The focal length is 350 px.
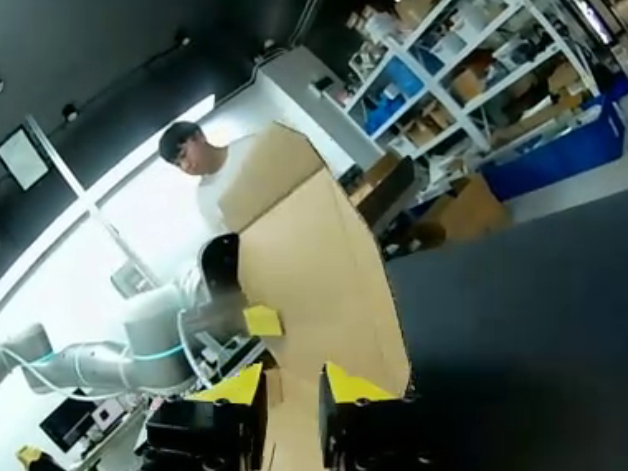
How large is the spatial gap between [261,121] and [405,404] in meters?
3.978

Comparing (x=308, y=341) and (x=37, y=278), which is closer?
(x=308, y=341)

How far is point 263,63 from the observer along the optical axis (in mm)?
3655

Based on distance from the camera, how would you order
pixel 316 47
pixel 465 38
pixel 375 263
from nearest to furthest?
pixel 375 263, pixel 465 38, pixel 316 47

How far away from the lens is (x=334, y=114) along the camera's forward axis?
374.6cm

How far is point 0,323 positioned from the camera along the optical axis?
2.367 metres

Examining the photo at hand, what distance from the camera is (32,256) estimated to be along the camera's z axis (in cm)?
256.6

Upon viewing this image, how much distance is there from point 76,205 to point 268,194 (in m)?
3.412

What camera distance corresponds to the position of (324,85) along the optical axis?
3.723m

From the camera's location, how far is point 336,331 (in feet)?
0.664

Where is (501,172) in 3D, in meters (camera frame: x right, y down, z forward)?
(1.344, -0.453, 2.209)

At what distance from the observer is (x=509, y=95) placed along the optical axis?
8.421 feet

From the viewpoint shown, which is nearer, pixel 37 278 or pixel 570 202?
pixel 570 202

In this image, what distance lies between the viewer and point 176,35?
10.342 ft

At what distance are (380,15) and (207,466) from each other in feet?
10.280

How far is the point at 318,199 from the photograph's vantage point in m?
0.193

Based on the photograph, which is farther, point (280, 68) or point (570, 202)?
point (280, 68)

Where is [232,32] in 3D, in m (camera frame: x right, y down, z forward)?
(-0.966, -2.494, 3.658)

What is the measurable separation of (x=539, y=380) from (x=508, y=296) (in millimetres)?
144

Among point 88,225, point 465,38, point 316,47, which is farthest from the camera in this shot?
point 316,47

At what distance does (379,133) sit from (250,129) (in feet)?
4.627

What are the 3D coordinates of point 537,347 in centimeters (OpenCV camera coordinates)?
(20.6, 10.0, 25.8)

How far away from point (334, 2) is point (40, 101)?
11.001 ft
